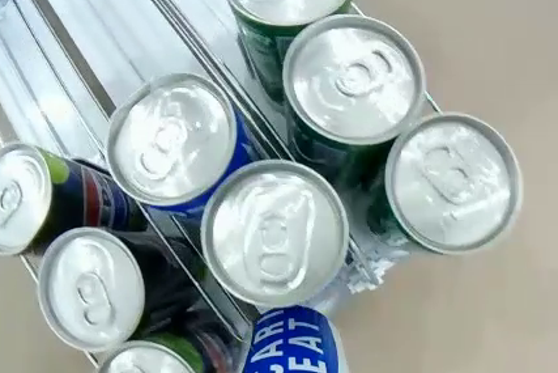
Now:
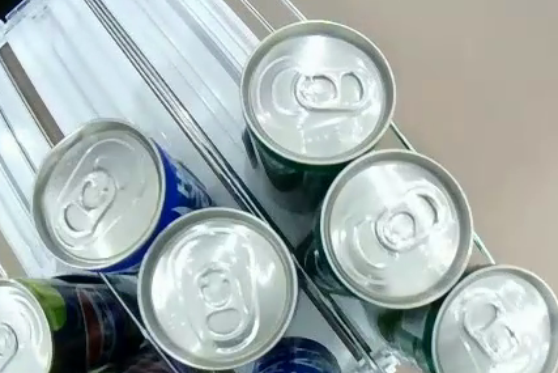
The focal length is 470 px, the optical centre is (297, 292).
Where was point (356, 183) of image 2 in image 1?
[317, 43]
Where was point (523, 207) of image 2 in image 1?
[511, 125]
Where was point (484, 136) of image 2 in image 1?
[471, 59]
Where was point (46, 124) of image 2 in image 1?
[68, 50]
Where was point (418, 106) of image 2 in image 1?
[408, 31]
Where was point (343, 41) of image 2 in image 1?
out of view
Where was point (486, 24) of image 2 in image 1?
out of view
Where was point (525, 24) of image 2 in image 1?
out of view
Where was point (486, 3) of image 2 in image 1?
out of view
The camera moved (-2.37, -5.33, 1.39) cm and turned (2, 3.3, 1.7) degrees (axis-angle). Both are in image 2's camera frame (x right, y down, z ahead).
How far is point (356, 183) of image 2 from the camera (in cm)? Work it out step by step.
Same point in image 1: (317, 43)
Lens distortion: too large to triangulate
Estimated depth ≈ 15.1 cm
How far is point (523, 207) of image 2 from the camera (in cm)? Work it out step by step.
Same point in image 1: (511, 125)
Lens distortion: too large to triangulate
Estimated depth ≈ 29.3 cm
